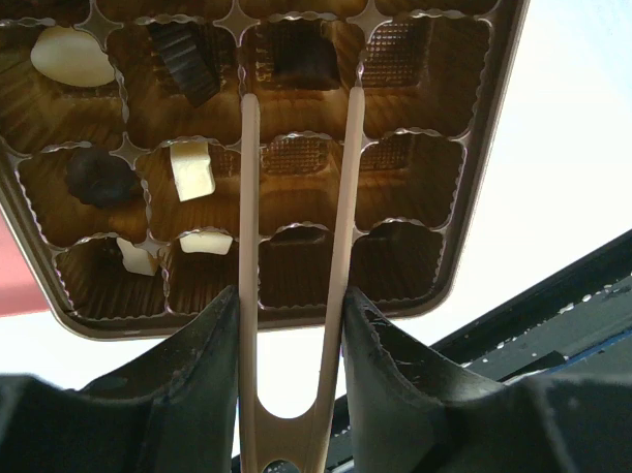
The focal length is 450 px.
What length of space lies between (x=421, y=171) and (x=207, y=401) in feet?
0.535

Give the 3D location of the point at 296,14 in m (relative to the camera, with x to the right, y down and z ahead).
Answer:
(-0.007, -0.072, 0.144)

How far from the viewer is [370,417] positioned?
8.8 centimetres

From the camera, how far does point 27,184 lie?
16.2cm

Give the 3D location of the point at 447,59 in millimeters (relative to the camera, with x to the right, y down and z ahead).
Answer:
(52, -71, 179)

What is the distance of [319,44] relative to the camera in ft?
0.560

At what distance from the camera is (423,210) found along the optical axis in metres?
0.206

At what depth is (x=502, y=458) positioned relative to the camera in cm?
4.0

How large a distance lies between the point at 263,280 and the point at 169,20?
0.123m

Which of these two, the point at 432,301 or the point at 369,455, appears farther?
the point at 432,301

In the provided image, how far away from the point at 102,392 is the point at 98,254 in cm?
17.6

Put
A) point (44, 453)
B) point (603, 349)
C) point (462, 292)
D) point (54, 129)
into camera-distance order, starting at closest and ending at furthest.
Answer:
point (44, 453)
point (54, 129)
point (462, 292)
point (603, 349)

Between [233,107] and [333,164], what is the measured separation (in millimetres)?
58

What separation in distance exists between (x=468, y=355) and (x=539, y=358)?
5.9 cm

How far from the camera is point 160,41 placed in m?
0.157

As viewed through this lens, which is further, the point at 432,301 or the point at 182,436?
the point at 432,301

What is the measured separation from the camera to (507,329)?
1.082ft

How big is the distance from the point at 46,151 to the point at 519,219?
9.69 inches

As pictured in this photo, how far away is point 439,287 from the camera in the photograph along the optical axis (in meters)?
0.216

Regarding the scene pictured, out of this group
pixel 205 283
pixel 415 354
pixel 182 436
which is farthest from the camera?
pixel 205 283

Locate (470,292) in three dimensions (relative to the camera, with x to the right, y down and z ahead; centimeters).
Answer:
(10.2, 3.8, 30.1)

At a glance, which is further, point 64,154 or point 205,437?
point 64,154

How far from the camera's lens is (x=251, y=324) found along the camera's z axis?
128 mm
